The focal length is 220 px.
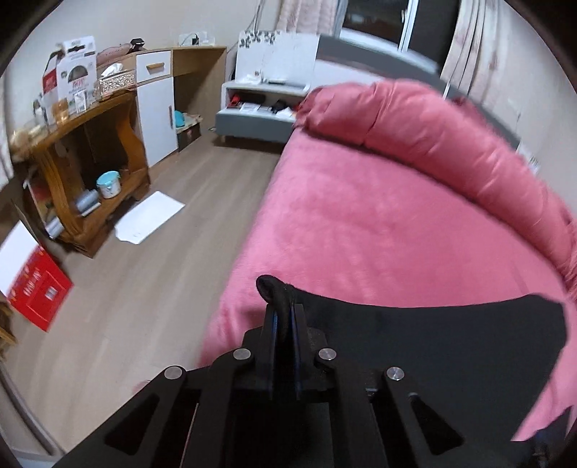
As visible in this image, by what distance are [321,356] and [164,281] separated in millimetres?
751

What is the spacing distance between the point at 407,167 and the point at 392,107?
142 millimetres

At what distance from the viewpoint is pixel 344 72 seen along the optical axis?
3.526ft

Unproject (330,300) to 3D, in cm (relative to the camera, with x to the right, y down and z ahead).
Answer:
(3.7, 3.9, 17.2)

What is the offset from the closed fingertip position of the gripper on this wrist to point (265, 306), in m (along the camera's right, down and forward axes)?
(-0.016, 0.014, 0.060)

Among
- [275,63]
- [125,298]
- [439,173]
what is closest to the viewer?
[439,173]

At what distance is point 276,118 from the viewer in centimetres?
114.2

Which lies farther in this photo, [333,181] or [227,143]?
[227,143]

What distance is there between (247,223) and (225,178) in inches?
14.81

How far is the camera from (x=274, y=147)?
4.706 feet

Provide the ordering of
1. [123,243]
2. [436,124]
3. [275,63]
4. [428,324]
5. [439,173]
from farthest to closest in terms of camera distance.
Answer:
1. [275,63]
2. [123,243]
3. [439,173]
4. [436,124]
5. [428,324]

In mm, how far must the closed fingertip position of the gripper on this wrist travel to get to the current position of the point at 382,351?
92

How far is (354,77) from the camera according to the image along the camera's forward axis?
1088mm

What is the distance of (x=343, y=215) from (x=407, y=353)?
7.24 inches

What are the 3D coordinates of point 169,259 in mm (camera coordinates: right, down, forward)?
(-426, 32, 746)

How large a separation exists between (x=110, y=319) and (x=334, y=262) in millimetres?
744

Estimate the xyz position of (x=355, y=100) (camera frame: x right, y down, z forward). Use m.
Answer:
(0.140, -0.295, 0.344)

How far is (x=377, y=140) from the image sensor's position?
39.2 centimetres

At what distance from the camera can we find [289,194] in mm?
299

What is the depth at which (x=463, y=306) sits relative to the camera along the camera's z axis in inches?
7.23

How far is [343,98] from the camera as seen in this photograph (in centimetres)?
35.8

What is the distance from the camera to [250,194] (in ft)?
3.45

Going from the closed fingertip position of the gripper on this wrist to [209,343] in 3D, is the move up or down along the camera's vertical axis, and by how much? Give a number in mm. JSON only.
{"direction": "down", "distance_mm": 47}

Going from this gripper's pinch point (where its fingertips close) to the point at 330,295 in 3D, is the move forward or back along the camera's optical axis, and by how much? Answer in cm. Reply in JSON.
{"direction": "forward", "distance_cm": 7.0}

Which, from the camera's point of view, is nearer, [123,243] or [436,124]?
[436,124]

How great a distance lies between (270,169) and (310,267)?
1126 millimetres

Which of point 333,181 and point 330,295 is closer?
point 330,295
